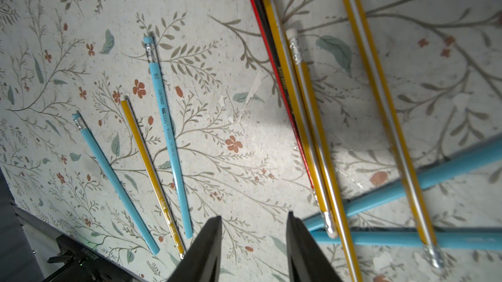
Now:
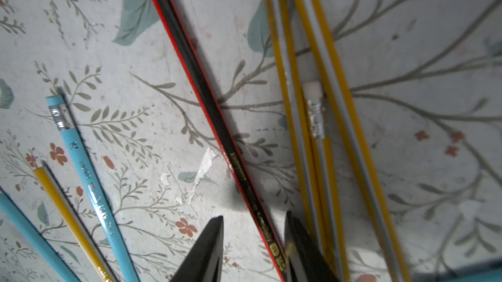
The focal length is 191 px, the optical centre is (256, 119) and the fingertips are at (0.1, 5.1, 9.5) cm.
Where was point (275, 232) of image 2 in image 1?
[304, 139]
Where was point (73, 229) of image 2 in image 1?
[142, 153]
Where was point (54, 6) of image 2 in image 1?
out of view
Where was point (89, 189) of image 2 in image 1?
[161, 114]
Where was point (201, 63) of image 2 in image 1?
[264, 0]
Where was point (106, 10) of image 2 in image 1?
out of view
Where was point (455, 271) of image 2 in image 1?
[450, 158]
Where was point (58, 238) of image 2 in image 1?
[124, 167]
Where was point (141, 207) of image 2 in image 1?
[199, 129]
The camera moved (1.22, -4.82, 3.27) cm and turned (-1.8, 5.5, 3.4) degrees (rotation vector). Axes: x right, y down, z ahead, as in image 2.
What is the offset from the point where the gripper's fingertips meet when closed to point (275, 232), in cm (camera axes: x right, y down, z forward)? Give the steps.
In image 1: (304, 139)
Lens distortion: small
With the camera's turn undone = (304, 139) rotated by (1.8, -5.5, -3.4) degrees = (286, 130)
Shift in y = 130 - 232 = -102 px
Pixels from centre = 130 - 119 = 11 px
Depth = (focal length × move down - pixels from centre × move ahead) / shift = (191 × (-4.82) - 11 × 3.27) / (-102) = (-920.62 - 35.97) / (-102) = -956.59 / (-102) = 9.4 cm
Right of the camera ≈ 1.0 cm
Down from the camera ≈ 5.2 cm
From the fingertips = (right, down, depth) - fingertips = (1.0, 5.2, 9.4) - (0.1, 5.1, 9.5) = (0.9, 0.1, -0.1) cm
Would the fingertips close on that exact spot? yes
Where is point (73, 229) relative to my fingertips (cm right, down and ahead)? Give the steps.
In image 1: (142, 153)
Lens distortion: small
With the camera's turn undone = (142, 153) rotated by (1.8, -5.5, -3.4) degrees = (119, 156)
Shift in y = 156 - 229 = -73 px
Pixels from centre = 156 - 119 = 37 px
Depth = (focal length × move down - pixels from centre × move ahead) / shift = (191 × (-4.82) - 37 × 3.27) / (-73) = (-920.62 - 120.99) / (-73) = -1041.61 / (-73) = 14.3 cm
Right of the camera ≈ -13.7 cm
Down from the camera ≈ 7.8 cm
From the fingertips = (right, down, depth) - fingertips = (-13.7, 7.8, 14.3) - (0.1, 5.1, 9.5) = (-13.8, 2.7, 4.8) cm
Would the fingertips close on that exact spot? no
